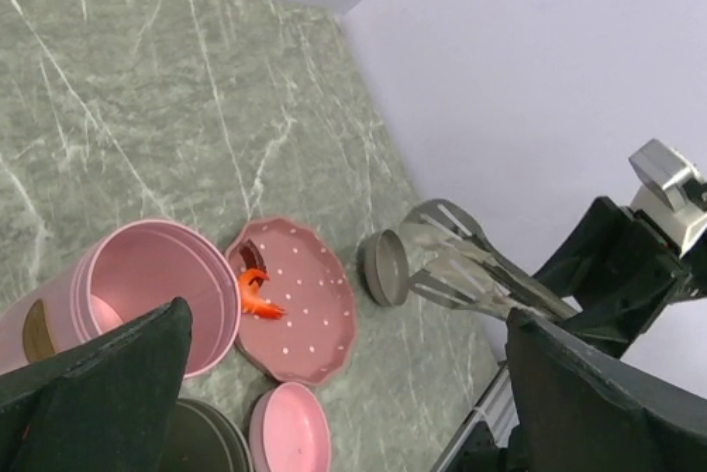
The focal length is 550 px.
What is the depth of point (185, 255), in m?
0.392
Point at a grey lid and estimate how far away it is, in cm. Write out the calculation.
Position in the image: (385, 269)
Edge pixels: (373, 234), (397, 305)
Span in the image = sqrt((397 - 373)**2 + (305 - 234)**2) = 75 px
Physical span ~ 11.1 cm
Depth = focal length * physical span / span in the image = 550 * 11.1 / 75 = 81.4 cm
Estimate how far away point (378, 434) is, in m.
0.678
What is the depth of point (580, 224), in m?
0.450
